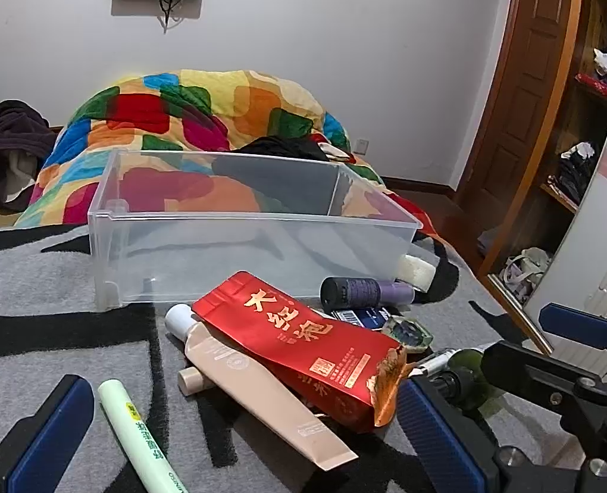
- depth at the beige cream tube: 0.17 metres
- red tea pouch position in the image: column 299, row 349
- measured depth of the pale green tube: 0.13 metres
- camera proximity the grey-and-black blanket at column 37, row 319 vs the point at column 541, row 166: The grey-and-black blanket at column 37, row 319
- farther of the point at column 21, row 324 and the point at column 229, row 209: The point at column 229, row 209
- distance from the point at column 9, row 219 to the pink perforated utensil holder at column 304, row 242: Pink perforated utensil holder not found
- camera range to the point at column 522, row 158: 1.89 metres
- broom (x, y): Not in view
